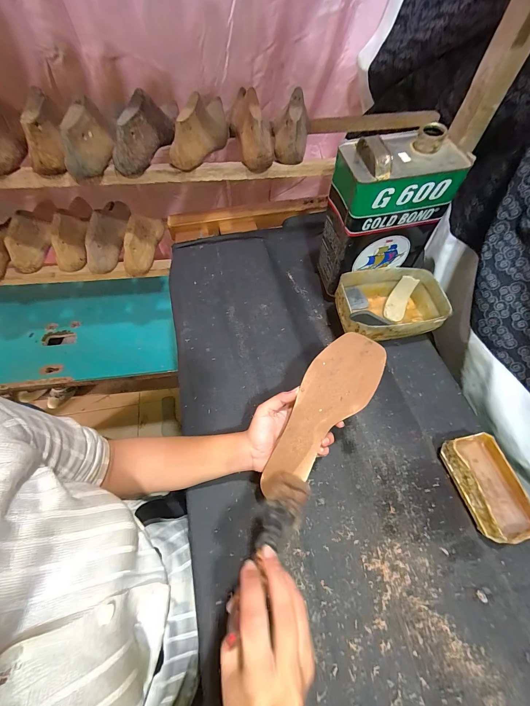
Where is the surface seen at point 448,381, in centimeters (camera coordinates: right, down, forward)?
(31.0, 4.8, 48.0)

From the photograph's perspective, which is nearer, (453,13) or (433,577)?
(433,577)

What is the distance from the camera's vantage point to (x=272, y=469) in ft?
1.152

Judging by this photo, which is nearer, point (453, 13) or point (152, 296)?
point (453, 13)

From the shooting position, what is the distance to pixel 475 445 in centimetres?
42.1

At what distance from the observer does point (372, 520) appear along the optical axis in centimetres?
39.4

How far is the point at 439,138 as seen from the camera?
395 millimetres

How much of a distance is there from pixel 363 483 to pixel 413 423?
127 millimetres

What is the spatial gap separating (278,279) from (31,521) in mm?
525

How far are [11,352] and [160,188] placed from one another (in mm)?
620

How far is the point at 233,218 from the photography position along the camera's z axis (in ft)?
2.256

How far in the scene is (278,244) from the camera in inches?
26.30

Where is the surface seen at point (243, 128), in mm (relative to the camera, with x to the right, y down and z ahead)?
(-37, -380, 480)

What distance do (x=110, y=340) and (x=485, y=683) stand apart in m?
0.964

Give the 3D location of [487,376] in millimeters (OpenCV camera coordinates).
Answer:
(459, 48, 584)

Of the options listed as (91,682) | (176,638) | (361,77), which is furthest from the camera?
(361,77)

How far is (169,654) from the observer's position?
0.304 m

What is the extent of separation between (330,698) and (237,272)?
0.635 meters

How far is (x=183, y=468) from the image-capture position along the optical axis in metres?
0.366

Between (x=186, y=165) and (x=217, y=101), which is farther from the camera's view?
(x=217, y=101)

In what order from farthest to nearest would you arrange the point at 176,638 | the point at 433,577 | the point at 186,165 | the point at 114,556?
1. the point at 186,165
2. the point at 433,577
3. the point at 176,638
4. the point at 114,556

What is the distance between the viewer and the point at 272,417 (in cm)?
36.3

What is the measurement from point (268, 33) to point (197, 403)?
0.828m
